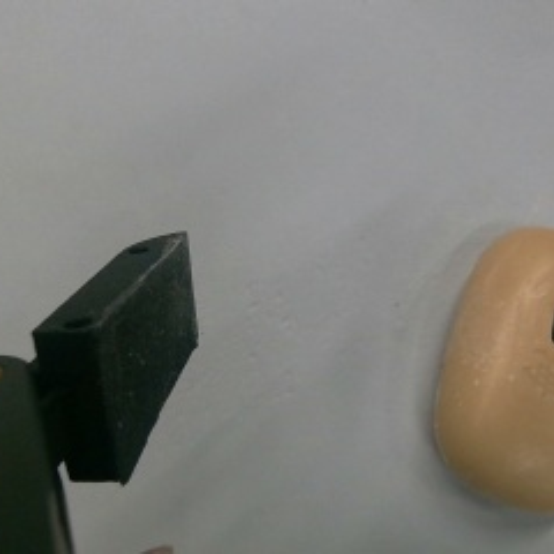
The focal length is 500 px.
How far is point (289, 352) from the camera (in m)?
0.17
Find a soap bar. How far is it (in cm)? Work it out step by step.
Pixel: (529, 432)
Opposite edges: (480, 257), (549, 511)
Size in pixels = √((549 − 480)² + (511 − 257)²) = 263 px
True size ≈ 8.1 cm
Distance from the camera = focal length × true size / size in pixels = 500 × 8.1 / 263 = 15.4 cm
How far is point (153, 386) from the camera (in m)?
0.09
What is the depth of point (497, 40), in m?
0.23
